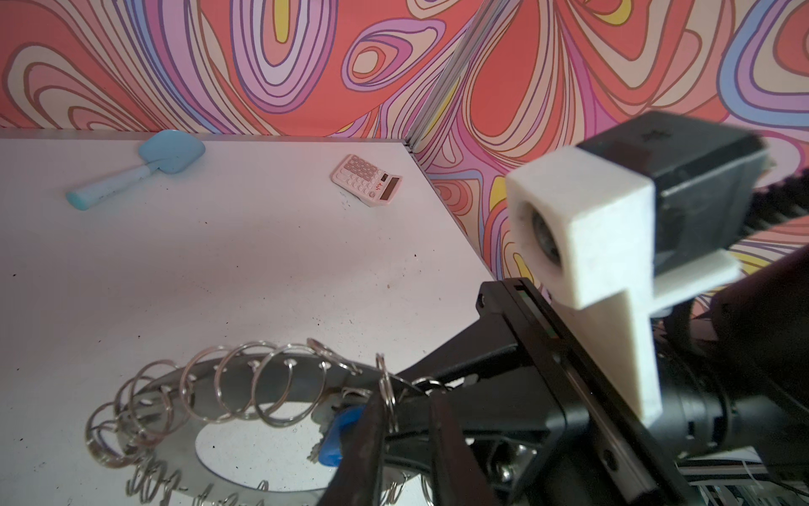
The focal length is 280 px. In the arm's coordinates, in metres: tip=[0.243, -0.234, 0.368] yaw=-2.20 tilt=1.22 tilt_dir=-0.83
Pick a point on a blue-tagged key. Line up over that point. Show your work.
Blue-tagged key: at (337, 433)
Where the gripper would land: (251, 480)
Gap right in the image ≈ -0.012 m (as if seen from straight overhead; perspective puts the point's pixel right of the landing spot)
Gap up in the image ≈ -0.002 m
Image right, in the arm's axes = (cos(yaw), sin(yaw)) = (cos(-2.20), sin(-2.20)) = (-0.589, -0.808)
Image up, in the arm's axes = (-sin(yaw), cos(yaw)) = (0.808, -0.589)
Move = gap right × image right + gap up × image up = -0.012 × (-0.589, -0.808) + (-0.002) × (0.808, -0.589) = (0.005, 0.011) m
Target = tip + move = (0.243, -0.234) + (0.005, 0.011) = (0.248, -0.223) m
Length of the move = √(0.005² + 0.011²) = 0.012 m
Lined up before the move (within 0.02 m)? 0.012 < 0.02, so yes
